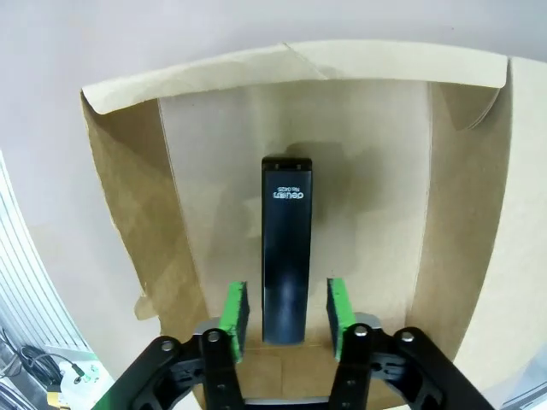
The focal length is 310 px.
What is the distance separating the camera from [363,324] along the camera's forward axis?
4.30 inches

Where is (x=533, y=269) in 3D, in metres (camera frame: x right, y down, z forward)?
(0.151, 0.034, 0.131)

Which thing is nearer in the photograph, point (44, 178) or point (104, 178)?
point (104, 178)

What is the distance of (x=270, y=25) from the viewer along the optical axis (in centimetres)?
16.6

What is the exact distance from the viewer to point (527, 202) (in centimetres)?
11.4

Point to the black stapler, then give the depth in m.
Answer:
(286, 248), 0.177 m

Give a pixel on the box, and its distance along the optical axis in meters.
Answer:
(461, 213), 0.164 meters

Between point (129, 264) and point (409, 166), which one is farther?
point (129, 264)

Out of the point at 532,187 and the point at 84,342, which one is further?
the point at 84,342

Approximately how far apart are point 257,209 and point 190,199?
49 mm

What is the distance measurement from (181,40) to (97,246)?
0.593 feet

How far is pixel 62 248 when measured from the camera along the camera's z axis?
0.788 ft

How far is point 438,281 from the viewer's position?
7.84 inches

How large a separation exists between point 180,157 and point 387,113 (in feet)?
0.465

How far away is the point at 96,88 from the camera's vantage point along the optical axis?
0.337 ft

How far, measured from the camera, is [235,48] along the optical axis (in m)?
0.172

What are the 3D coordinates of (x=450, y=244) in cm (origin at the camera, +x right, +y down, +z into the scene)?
(11.8, 2.2, 18.1)

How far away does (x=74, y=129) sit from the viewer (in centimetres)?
19.6

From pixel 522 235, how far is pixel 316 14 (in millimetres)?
173
